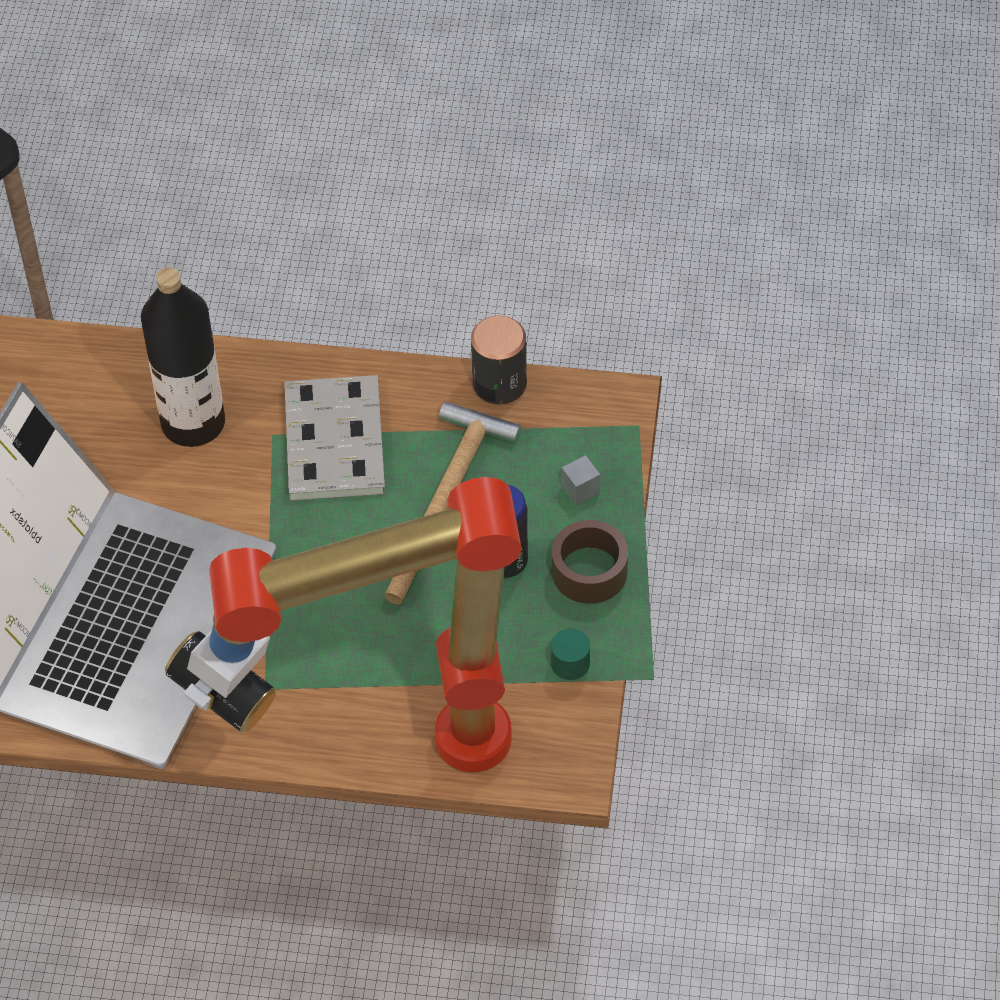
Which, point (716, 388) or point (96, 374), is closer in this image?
point (96, 374)

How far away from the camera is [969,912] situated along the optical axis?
4.31 metres

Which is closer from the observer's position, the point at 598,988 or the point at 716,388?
the point at 598,988

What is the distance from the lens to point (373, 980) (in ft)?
14.00

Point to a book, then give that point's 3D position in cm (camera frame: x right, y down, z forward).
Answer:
(334, 438), at (-22.3, -8.3, 395.7)

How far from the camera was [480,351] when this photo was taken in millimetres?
3923

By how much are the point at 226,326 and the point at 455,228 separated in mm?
437

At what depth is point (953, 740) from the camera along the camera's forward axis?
4.48m

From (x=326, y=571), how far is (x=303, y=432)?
27.79 inches

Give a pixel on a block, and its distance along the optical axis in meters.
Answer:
(580, 480), 3.880 meters

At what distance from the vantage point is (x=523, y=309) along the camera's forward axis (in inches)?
195.37

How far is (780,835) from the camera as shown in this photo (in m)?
4.39

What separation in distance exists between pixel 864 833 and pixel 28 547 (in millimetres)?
1371

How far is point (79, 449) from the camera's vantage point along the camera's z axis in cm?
386.8

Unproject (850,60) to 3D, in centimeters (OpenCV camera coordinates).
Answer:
(62.8, -78.8, 527.1)

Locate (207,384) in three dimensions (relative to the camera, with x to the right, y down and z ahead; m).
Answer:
(-0.386, -0.153, 3.884)

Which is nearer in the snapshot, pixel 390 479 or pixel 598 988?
pixel 390 479

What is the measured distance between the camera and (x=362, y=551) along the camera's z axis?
129.32 inches

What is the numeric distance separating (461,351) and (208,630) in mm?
1234
